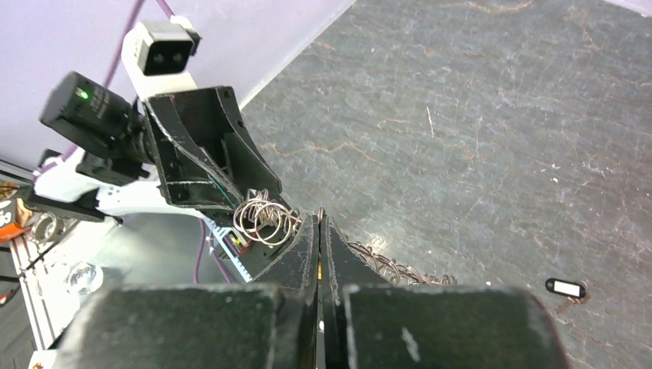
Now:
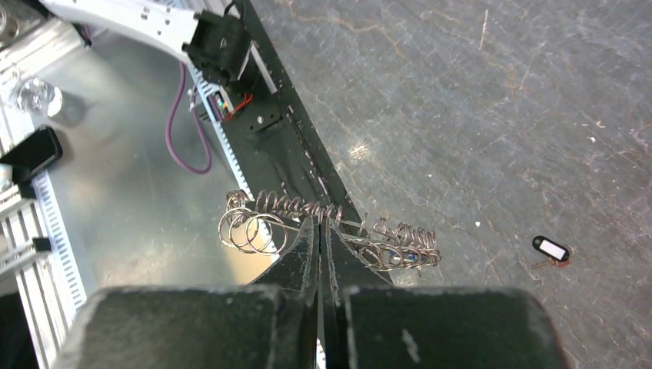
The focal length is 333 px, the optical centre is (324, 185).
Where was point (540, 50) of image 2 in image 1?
[481, 123]
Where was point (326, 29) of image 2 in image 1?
[306, 157]
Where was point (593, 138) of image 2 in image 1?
[555, 179]
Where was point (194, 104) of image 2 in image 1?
[212, 247]
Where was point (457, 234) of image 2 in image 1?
hidden
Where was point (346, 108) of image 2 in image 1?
[340, 215]
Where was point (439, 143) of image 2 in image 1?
[427, 221]
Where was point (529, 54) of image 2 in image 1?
[473, 129]
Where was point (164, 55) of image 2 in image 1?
[182, 217]
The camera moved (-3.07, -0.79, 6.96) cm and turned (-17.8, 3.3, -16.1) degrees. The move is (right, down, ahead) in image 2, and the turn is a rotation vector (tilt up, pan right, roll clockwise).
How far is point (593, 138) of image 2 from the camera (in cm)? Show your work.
Match in image 1: (555, 179)
Lens distortion: small
Corrected for the turn = (555, 179) rotated by (17.8, -3.3, 16.1) degrees = (540, 138)
Parallax in x = 540 - 593 = -53 px
Pixels from centre = 540 - 324 = 216 px
Depth = (focal length · move right - pixels from centre · move ahead) / parallax = (333 · (-3.07) - 216 · 6.96) / (-53) = (-1022.31 - 1503.36) / (-53) = -2525.67 / (-53) = 47.7 cm
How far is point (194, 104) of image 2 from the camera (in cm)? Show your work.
Match in image 1: (212, 247)
Lens distortion: small
Corrected for the turn = (212, 247) rotated by (17.8, -3.3, 16.1) degrees = (191, 107)
Parallax in x = 191 - 194 = -3 px, too small to triangulate
Depth ≈ 59.2 cm
